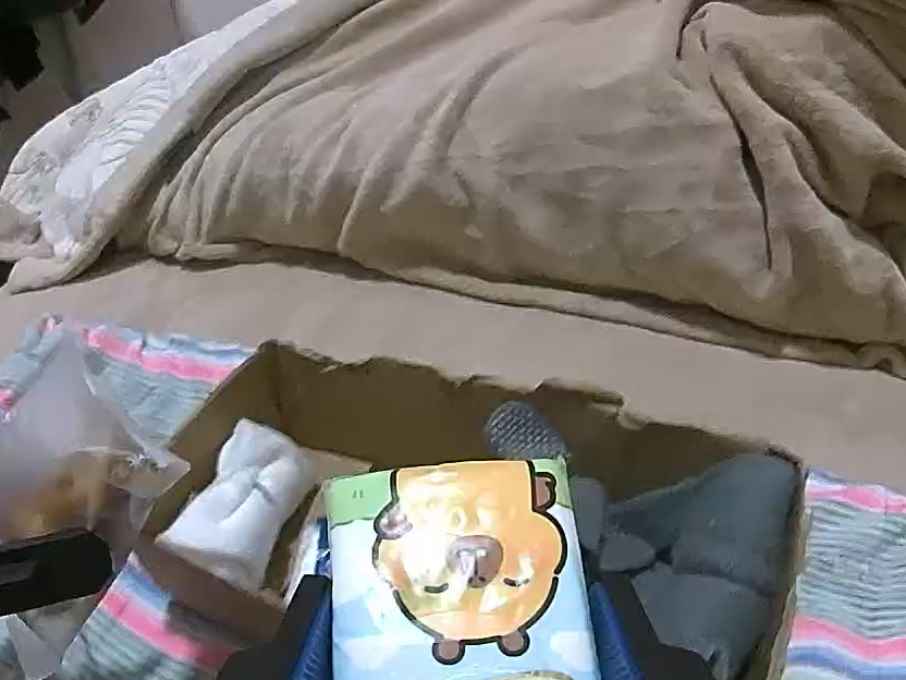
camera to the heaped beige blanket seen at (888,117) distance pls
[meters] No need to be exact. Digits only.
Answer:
0.33
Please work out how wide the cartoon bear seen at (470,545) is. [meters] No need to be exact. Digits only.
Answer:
0.03
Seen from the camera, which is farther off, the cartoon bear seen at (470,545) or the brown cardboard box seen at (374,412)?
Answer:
brown cardboard box
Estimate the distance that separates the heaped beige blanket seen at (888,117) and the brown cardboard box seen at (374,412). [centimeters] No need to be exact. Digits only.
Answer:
36
